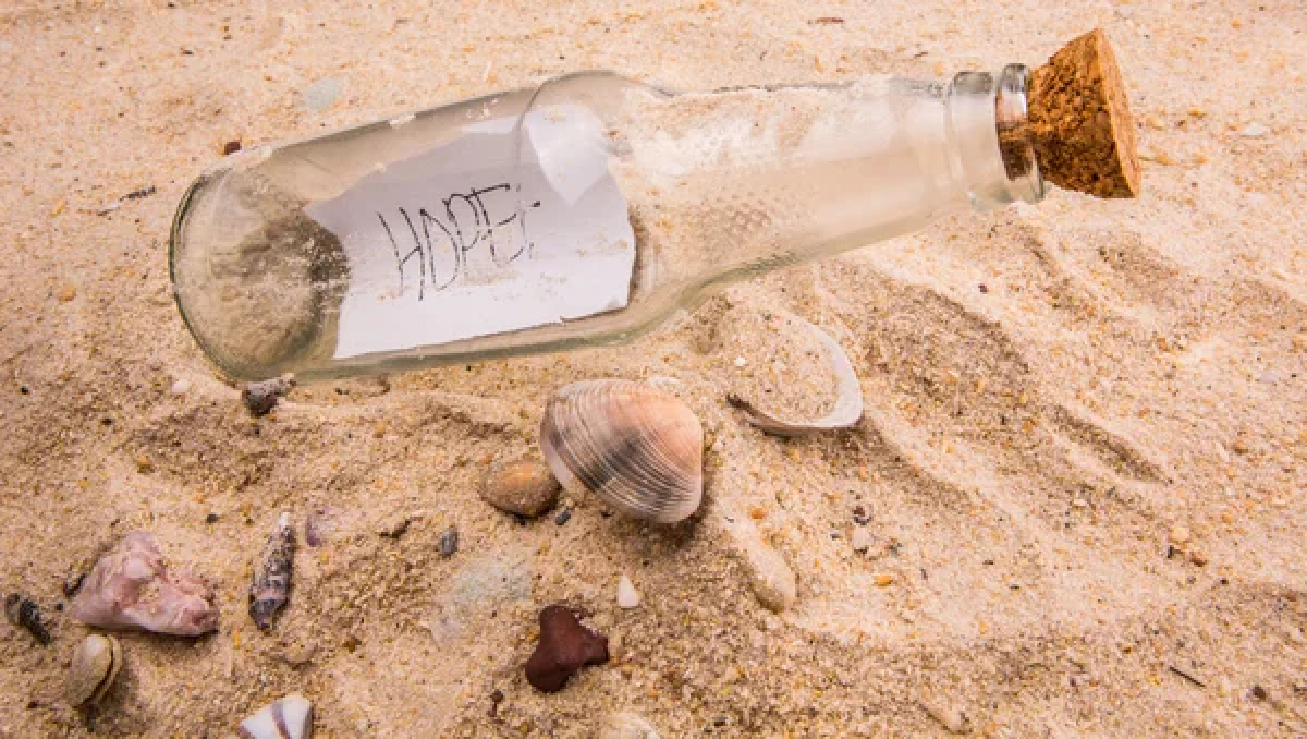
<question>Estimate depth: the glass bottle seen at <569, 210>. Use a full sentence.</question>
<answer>As far as I can tell, the glass bottle seen at <569, 210> is 29 cm from the camera.</answer>
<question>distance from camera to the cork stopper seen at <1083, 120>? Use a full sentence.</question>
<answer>Measured from the camera, the cork stopper seen at <1083, 120> is 23 cm away.</answer>
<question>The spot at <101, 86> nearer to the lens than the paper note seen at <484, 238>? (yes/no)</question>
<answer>No</answer>
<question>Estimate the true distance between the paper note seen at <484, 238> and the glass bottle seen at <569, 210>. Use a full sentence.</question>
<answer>The straight-line distance between the paper note seen at <484, 238> and the glass bottle seen at <569, 210> is 2 cm.</answer>
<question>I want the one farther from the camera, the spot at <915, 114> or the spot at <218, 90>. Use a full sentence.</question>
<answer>Of the two, the spot at <915, 114> and the spot at <218, 90>, the farther is the spot at <218, 90>.</answer>
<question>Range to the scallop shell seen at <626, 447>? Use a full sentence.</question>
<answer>Along the camera's viewing axis, the scallop shell seen at <626, 447> is 26 cm out.</answer>
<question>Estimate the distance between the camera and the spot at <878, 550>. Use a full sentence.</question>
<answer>The picture puts the spot at <878, 550> at a depth of 27 cm.</answer>
